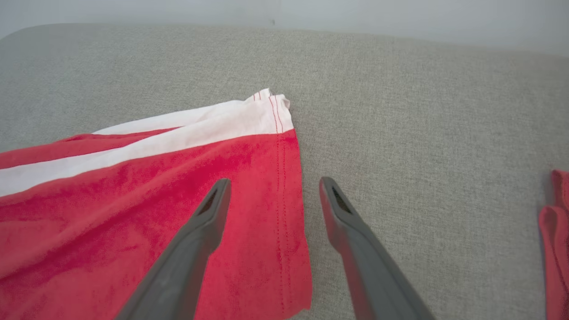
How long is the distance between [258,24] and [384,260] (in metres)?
0.488

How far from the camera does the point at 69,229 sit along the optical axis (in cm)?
15.7

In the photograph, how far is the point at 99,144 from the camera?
0.657 ft

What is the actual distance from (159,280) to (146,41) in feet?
1.104

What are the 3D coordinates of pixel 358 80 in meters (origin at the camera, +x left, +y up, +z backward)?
(-0.070, 0.075, -0.217)

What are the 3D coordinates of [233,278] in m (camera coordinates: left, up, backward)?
(0.033, -0.077, -0.138)

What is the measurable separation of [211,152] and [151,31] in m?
0.245

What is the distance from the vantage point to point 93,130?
8.84 inches

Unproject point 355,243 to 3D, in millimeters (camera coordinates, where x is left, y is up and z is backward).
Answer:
(-24, -28, -73)

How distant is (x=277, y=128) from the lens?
0.627 ft

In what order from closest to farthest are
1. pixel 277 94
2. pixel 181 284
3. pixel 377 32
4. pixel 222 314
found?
pixel 181 284, pixel 222 314, pixel 277 94, pixel 377 32

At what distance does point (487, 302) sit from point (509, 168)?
0.098 meters

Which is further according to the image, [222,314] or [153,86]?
[153,86]

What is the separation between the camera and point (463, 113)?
0.187m

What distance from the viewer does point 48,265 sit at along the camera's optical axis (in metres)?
0.148

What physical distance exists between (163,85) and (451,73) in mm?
288

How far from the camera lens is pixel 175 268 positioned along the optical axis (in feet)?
0.206

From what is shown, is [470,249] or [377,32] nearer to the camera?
[470,249]

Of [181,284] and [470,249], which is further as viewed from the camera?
[470,249]

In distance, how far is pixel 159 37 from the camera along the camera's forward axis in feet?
0.979

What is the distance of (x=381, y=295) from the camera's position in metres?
0.056

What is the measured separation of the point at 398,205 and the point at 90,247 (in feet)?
0.745

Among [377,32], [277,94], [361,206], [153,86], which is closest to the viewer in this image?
[361,206]
